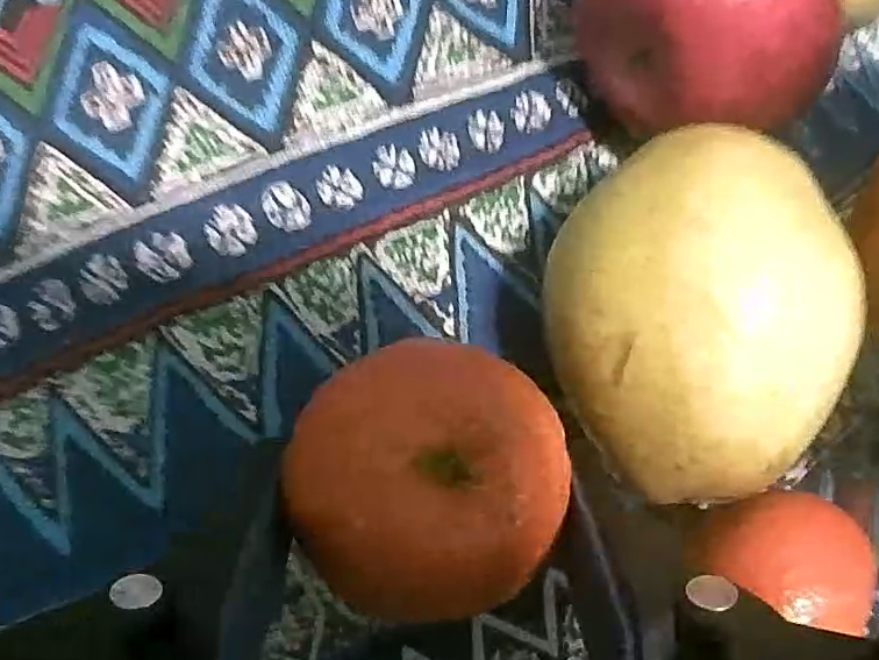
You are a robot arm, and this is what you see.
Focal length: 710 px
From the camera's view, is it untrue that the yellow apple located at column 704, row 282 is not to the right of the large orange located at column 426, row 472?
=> Yes
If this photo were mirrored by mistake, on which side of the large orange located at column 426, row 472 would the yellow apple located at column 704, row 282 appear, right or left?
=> Left
